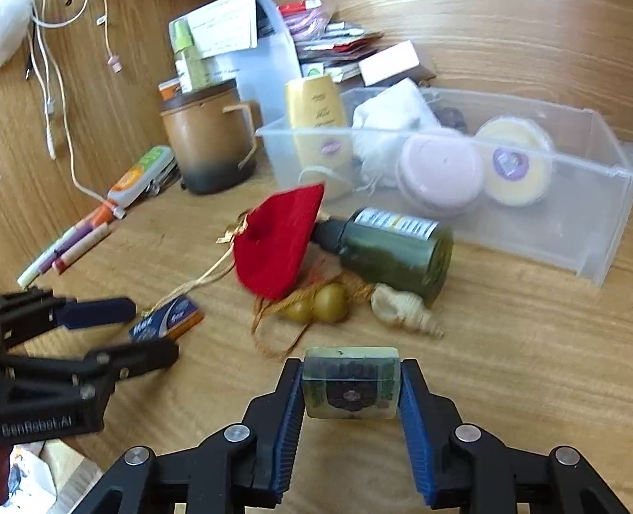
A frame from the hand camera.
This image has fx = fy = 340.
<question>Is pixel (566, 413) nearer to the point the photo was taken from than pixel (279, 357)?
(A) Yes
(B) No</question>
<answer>(A)</answer>
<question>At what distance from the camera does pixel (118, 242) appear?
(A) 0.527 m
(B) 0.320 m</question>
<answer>(B)</answer>
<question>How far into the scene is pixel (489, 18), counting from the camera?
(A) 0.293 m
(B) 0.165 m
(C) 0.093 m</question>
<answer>(A)</answer>
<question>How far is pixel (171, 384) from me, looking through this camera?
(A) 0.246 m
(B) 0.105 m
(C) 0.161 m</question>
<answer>(C)</answer>
